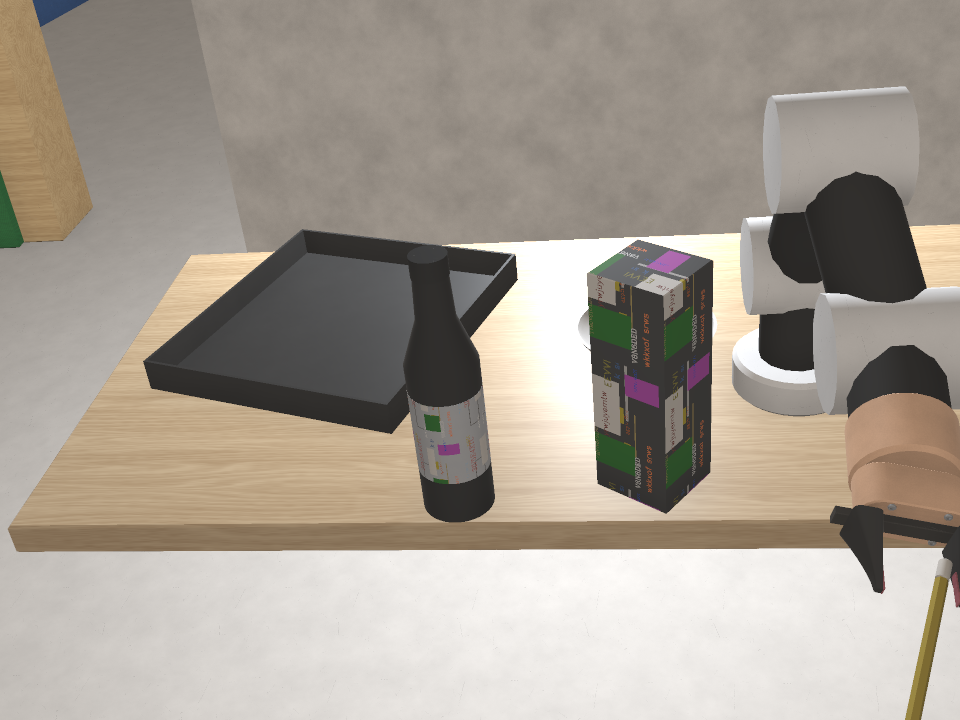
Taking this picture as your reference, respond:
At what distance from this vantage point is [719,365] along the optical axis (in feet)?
3.664

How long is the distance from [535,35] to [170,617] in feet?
3.393

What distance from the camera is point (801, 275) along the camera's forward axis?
96.2 cm

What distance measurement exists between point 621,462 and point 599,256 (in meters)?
0.434

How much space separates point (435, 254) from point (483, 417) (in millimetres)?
145

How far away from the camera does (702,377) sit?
3.007ft

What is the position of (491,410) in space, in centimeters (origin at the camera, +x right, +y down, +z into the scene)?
(1.1, 4.7, 108.9)

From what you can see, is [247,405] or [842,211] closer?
[842,211]

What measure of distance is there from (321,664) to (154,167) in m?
2.150

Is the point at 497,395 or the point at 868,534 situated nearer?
the point at 868,534

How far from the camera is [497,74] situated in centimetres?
150.2

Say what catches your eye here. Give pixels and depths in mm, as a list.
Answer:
- box (652, 372): 876 mm

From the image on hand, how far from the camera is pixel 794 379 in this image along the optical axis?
3.357ft

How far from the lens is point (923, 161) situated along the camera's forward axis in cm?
150.7

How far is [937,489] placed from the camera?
710mm

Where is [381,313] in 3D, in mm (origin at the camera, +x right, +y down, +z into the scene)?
(-106, -50, 1260)

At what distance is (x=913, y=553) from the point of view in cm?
177.4

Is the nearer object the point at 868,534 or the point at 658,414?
the point at 868,534
